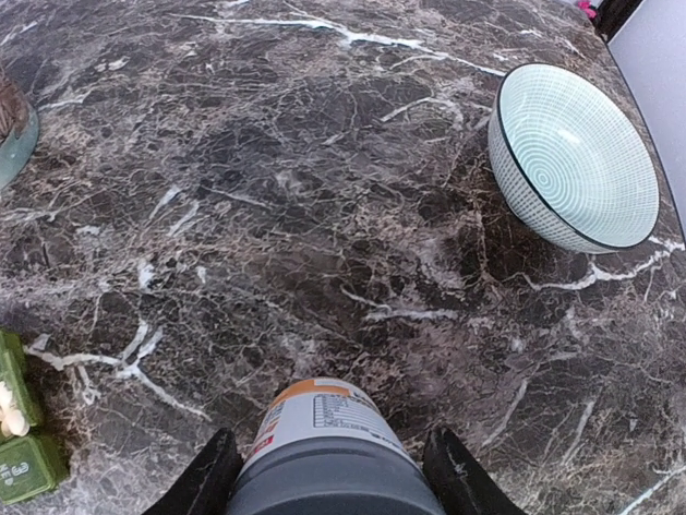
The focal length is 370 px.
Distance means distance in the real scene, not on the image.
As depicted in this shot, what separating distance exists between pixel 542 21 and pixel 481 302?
0.983ft

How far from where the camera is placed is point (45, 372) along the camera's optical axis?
0.485ft

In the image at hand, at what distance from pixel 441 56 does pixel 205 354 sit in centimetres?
24.8

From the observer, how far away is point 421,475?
76 mm

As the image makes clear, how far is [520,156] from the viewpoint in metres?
0.201

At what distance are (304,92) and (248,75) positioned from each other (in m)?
0.040

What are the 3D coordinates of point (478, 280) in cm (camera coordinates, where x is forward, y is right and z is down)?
(19.1, 7.2, 1.2)

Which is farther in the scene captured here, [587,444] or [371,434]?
[587,444]

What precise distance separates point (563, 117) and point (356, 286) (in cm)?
16.2

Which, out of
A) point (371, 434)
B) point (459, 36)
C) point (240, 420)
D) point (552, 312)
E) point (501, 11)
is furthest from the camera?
point (501, 11)

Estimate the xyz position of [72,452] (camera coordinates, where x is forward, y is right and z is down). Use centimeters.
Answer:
(13.8, -13.7, 10.0)

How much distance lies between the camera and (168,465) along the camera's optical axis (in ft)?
0.475

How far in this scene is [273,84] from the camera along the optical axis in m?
0.215

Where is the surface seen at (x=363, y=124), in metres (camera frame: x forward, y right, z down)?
(0.212, 0.013, -0.078)

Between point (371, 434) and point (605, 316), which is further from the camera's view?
point (605, 316)

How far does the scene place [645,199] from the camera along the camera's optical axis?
0.160 metres

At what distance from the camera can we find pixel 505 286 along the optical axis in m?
0.191

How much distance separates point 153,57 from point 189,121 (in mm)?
75

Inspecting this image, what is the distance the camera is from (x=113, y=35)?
0.219 metres

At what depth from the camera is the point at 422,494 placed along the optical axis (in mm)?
62

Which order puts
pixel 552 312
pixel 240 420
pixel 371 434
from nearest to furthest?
pixel 371 434, pixel 240 420, pixel 552 312

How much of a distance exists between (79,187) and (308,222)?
0.460 ft

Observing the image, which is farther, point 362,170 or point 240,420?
point 362,170
